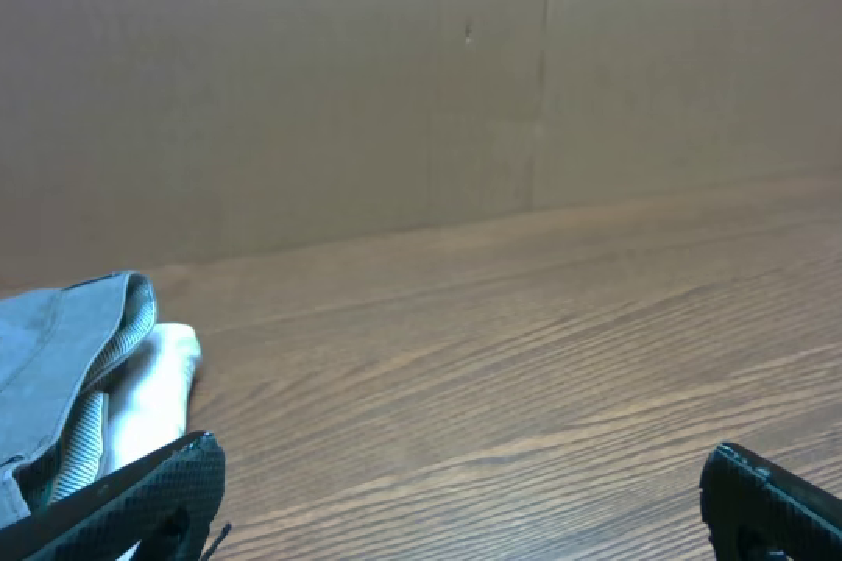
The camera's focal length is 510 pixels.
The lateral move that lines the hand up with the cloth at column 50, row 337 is 0.239 meters to the left.
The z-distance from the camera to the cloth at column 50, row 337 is 0.289 meters.
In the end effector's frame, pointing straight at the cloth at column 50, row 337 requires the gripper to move down.
